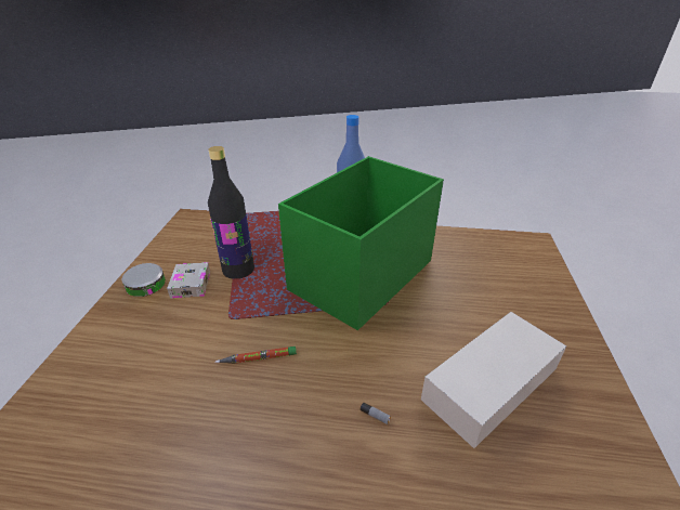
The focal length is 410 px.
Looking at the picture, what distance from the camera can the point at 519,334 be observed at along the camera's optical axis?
0.741 metres

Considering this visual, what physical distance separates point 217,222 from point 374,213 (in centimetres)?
39.4

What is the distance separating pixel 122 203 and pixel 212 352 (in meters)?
2.219

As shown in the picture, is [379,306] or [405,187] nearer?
[379,306]

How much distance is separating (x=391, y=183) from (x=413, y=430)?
1.804ft

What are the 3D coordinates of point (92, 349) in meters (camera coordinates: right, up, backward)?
(-0.475, -0.181, -0.799)

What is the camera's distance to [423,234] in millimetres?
918

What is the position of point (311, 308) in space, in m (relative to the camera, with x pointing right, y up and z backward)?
(-0.061, -0.113, -0.885)

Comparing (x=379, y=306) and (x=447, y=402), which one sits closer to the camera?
(x=447, y=402)

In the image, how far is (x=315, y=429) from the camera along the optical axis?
66.3cm

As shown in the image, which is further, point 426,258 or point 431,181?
point 426,258

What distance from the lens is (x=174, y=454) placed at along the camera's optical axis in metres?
0.631

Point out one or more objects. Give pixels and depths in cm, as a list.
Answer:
- bottle (229, 220): 87.3 cm
- marker (259, 355): 76.7 cm
- box (188, 280): 91.8 cm
- battery (375, 413): 67.1 cm

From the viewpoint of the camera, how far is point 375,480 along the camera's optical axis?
598 mm

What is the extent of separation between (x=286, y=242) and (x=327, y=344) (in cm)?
22.2

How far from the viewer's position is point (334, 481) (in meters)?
0.598

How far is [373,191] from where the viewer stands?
1.026m

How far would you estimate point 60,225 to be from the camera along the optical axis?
241.1 centimetres
